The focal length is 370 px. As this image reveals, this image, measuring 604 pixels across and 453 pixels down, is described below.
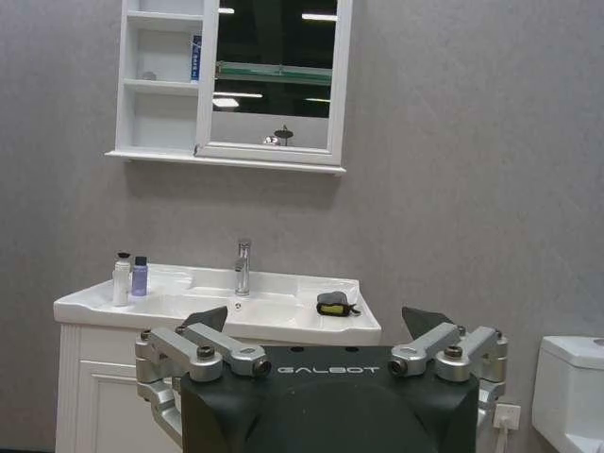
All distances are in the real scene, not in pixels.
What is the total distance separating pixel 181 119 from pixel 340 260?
2.481ft

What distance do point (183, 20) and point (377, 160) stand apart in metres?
0.792

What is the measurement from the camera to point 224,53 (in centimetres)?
118.6

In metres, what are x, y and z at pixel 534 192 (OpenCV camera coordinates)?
(0.844, -0.134, 1.280)

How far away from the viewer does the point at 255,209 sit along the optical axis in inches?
51.40

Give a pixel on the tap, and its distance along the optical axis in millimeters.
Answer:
(243, 267), 1229 millimeters

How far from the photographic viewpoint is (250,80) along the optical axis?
1.197m

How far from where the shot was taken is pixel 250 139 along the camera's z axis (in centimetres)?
121.9

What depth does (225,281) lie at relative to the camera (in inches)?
50.90

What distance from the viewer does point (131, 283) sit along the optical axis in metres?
1.166

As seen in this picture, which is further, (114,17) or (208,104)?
(114,17)

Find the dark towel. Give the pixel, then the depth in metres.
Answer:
(332, 302), 1.074 metres

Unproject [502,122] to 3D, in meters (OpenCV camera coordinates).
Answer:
(0.724, -0.378, 1.269)

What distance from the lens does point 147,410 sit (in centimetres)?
87.5

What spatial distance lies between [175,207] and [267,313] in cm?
50.8

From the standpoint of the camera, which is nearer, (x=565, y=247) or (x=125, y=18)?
(x=125, y=18)

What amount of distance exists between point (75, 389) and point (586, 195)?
168.8 cm

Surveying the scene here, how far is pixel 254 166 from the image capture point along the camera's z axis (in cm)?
118.4
